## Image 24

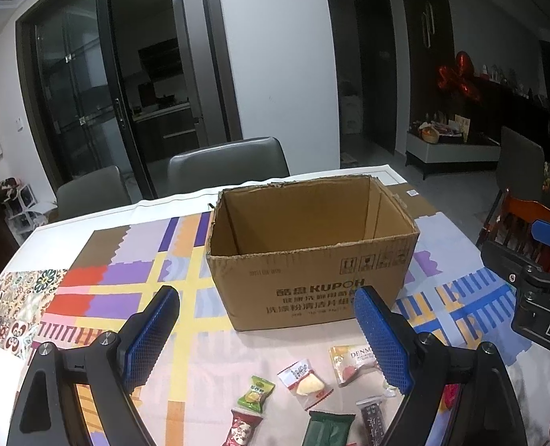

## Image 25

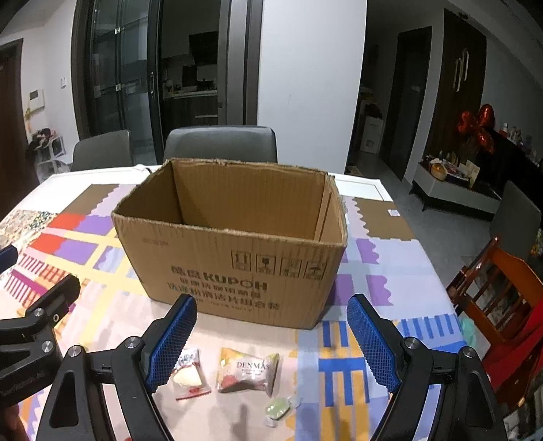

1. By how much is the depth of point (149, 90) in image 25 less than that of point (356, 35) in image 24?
138.6 centimeters
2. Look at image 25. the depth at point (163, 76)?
around 287.3 centimeters
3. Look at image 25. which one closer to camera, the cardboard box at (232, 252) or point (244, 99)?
the cardboard box at (232, 252)
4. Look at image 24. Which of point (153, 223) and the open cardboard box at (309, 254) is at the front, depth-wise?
the open cardboard box at (309, 254)
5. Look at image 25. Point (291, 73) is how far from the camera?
around 109.9 centimeters
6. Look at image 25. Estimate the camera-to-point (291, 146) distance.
around 137.5 centimeters
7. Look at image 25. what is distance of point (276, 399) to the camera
around 18.3 centimeters
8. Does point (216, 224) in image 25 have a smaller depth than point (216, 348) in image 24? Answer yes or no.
no
